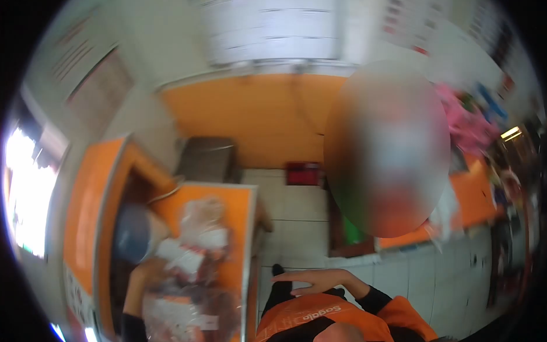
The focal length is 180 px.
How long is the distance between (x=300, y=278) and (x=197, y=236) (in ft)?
1.06

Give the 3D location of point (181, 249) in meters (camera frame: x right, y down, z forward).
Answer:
(-0.276, 0.230, 0.443)

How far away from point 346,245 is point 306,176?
2.333ft

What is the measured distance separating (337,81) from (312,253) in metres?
1.27

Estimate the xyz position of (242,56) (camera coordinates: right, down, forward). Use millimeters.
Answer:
(-149, -539, 711)

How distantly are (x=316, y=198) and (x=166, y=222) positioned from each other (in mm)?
1179

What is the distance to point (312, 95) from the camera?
2.776 ft

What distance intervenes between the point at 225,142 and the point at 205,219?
0.81 metres

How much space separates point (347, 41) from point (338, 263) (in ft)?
4.90

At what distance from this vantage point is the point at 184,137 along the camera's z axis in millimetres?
1151

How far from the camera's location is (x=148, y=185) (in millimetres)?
597

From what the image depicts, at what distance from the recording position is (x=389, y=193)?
1.767 ft

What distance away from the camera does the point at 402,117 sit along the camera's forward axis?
51.2 centimetres

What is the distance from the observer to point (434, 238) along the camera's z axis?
1.563 feet

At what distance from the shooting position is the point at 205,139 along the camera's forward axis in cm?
118.3

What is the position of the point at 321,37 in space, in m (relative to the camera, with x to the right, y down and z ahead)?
(0.201, -0.573, 0.586)

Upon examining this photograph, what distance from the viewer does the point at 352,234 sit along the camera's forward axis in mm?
1111

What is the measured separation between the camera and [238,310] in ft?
1.51
